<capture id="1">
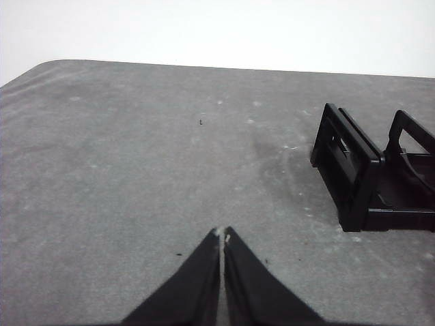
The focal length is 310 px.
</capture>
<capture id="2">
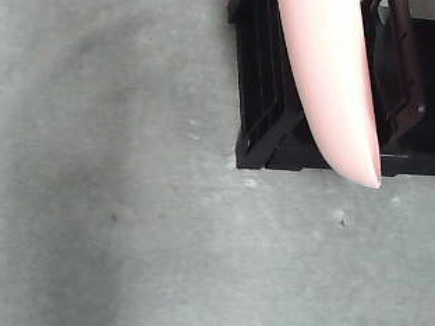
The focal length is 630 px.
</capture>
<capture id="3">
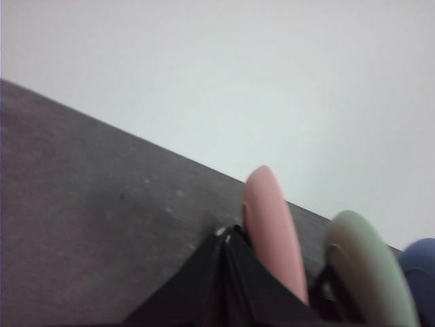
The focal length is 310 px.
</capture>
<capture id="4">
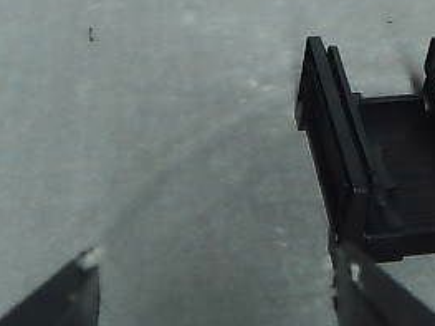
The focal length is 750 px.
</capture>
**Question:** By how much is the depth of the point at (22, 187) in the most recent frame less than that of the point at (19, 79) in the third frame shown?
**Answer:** 18.3 centimetres

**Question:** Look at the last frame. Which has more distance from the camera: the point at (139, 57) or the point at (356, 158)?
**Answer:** the point at (139, 57)

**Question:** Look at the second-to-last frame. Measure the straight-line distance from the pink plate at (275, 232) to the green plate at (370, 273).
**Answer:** about 12.2 centimetres

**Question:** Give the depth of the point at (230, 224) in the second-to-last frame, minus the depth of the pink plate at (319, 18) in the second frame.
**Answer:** 28.5 centimetres

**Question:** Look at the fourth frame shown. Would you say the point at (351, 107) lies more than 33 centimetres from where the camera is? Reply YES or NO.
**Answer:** YES

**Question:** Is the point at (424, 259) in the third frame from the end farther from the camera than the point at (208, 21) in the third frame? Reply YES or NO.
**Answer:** NO

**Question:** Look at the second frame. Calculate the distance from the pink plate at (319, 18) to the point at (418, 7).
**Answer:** about 23.8 centimetres

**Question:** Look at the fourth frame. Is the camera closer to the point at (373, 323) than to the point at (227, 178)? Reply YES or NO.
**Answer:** YES

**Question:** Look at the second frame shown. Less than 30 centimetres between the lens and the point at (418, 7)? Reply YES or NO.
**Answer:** NO

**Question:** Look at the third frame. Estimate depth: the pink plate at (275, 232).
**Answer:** about 29.3 centimetres

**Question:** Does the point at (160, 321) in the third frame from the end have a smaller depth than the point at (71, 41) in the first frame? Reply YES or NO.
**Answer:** YES

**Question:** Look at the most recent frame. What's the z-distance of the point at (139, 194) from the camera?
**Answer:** about 48.2 centimetres

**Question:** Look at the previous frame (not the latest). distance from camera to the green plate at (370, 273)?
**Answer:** about 32.7 centimetres

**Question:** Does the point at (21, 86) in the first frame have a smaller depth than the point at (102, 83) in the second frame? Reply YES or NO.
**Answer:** NO

